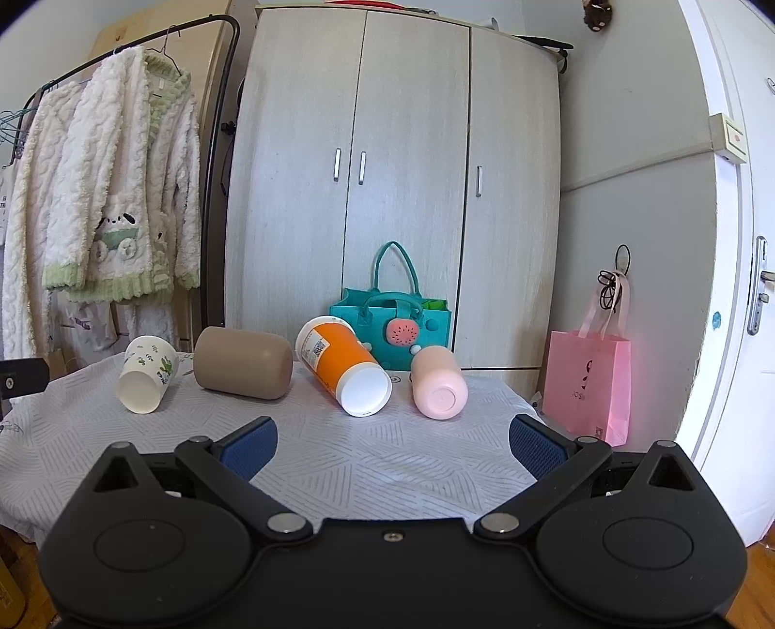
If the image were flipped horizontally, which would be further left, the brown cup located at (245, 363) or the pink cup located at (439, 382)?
the pink cup

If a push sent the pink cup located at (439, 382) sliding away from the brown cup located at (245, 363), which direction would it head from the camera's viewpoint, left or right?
right

